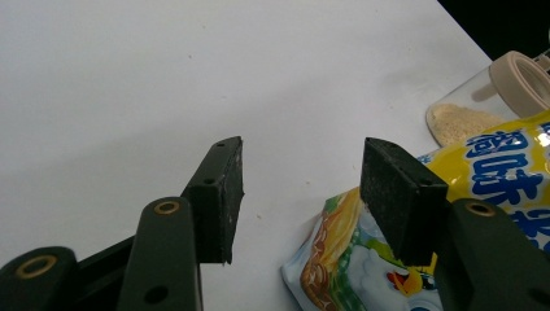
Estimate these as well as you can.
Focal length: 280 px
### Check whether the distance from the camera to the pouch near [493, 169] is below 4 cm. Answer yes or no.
No

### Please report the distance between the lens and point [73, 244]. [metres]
0.139

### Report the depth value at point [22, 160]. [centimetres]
14.6

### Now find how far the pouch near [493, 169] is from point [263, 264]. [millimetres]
129

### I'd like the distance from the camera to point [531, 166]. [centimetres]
10.0

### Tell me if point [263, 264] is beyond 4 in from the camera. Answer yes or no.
Yes

